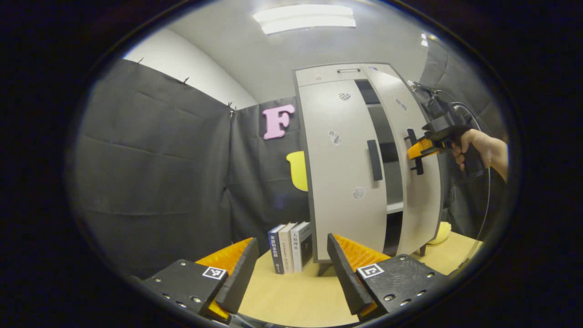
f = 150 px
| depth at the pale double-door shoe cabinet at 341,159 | 46.1 centimeters |
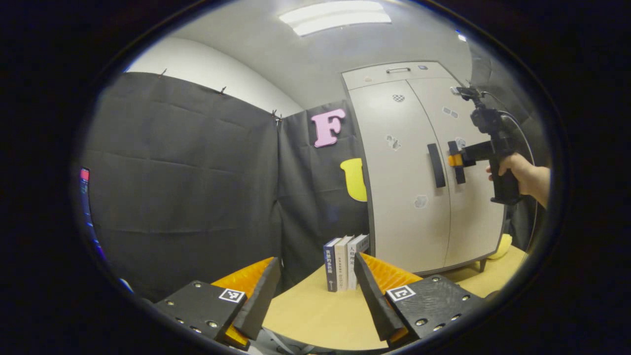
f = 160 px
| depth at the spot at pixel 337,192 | 104.9 centimeters |
